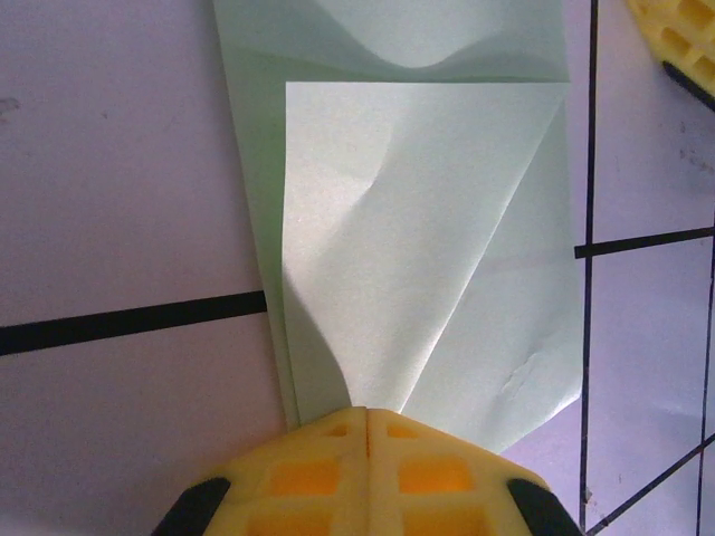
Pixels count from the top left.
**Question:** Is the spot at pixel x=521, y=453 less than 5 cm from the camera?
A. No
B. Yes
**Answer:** A

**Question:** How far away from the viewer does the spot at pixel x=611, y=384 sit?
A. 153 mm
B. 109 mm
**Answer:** A

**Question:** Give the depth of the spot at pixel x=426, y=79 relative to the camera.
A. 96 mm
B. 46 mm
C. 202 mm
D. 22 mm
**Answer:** A

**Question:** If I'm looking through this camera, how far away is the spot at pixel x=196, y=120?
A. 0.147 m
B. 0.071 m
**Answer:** B

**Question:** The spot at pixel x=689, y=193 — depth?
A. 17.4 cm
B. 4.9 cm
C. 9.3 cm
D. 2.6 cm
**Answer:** A

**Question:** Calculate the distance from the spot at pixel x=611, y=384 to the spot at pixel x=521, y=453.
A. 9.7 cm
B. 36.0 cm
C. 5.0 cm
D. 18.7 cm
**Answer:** C

